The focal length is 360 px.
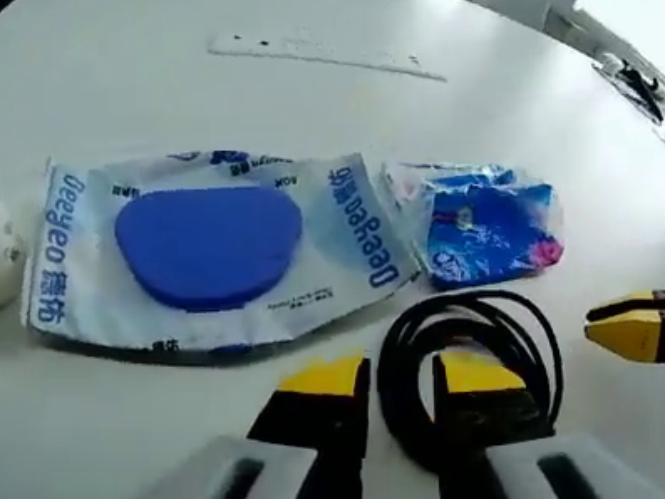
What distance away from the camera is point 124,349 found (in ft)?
0.493

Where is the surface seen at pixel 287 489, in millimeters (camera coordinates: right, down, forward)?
(-11, 45, 54)

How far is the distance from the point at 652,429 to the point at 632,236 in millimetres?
239

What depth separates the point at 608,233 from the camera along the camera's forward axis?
0.959 feet

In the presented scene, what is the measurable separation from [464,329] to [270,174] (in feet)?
0.498

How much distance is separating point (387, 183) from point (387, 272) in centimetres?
8.8

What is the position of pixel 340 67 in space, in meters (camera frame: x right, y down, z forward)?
(0.003, -0.194, 0.345)

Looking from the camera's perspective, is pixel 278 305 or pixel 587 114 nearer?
pixel 278 305

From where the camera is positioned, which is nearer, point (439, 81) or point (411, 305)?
point (411, 305)

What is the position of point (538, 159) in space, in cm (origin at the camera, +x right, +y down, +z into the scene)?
(22.9, -9.7, 33.7)

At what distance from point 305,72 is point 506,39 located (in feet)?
2.052

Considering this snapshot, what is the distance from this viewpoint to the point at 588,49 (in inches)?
61.34

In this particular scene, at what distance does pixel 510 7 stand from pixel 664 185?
1263 mm

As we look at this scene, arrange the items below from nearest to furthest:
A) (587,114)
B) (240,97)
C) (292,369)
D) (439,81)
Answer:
(292,369), (240,97), (439,81), (587,114)

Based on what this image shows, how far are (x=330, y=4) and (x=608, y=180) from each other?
0.508m

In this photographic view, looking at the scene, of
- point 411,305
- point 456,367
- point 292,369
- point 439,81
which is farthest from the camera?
point 439,81

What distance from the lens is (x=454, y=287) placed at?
0.705 ft

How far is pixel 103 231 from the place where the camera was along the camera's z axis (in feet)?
0.560

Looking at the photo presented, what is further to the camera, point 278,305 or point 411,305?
point 411,305

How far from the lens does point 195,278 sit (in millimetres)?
169

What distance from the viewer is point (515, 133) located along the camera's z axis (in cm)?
36.0

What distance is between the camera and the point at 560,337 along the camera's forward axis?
207 millimetres

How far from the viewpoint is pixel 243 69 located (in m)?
0.304
